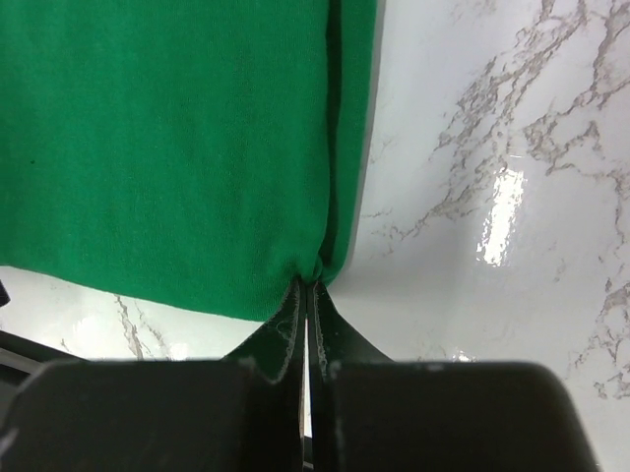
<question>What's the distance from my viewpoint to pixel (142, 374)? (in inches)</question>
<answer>1.3 inches from the camera.</answer>
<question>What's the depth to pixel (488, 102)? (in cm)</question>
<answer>It's about 12.1 centimeters away.</answer>
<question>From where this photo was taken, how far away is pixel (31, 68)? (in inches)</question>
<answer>6.3 inches from the camera.</answer>
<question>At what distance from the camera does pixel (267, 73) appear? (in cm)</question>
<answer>Pixel (267, 73) sits about 13.4 centimeters away.</answer>
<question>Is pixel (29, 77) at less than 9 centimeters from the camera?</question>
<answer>no</answer>
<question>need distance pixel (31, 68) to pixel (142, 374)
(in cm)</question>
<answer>Around 18.2 centimeters.</answer>
